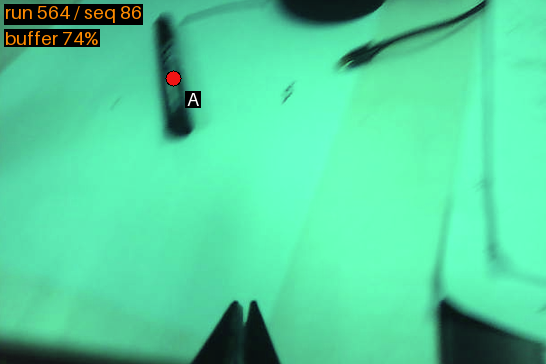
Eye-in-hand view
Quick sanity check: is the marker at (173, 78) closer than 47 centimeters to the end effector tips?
Yep.
